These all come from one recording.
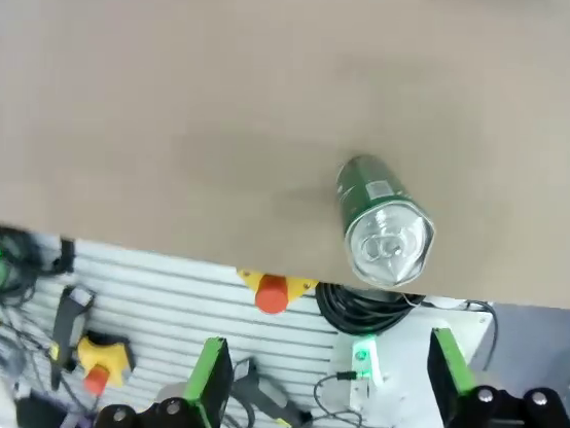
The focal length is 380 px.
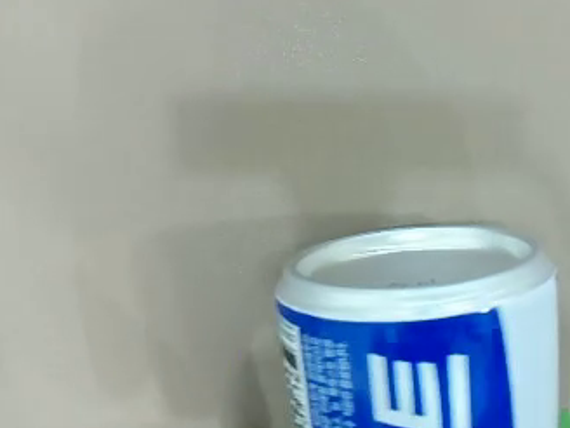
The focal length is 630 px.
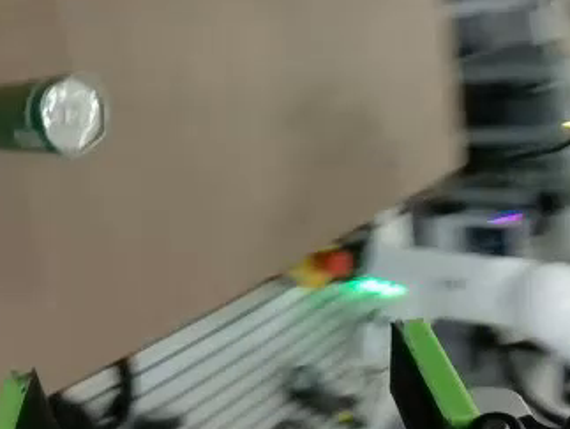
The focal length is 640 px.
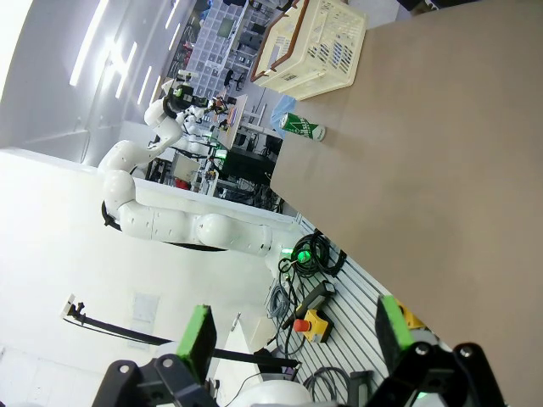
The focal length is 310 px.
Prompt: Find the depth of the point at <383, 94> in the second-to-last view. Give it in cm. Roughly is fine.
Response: 91cm

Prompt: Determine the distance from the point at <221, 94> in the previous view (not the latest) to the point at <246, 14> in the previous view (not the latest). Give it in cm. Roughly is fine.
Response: 10cm

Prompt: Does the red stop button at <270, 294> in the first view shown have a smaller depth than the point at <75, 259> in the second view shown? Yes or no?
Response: No

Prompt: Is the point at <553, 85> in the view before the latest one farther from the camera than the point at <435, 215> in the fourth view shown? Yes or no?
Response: Yes

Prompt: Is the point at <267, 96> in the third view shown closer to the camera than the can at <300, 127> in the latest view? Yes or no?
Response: Yes

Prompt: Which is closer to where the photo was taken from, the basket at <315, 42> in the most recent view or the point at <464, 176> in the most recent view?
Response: The point at <464, 176> in the most recent view

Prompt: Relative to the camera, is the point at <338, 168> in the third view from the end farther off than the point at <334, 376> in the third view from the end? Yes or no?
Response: Yes

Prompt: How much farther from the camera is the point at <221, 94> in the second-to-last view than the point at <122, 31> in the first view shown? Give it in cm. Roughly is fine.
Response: 37cm

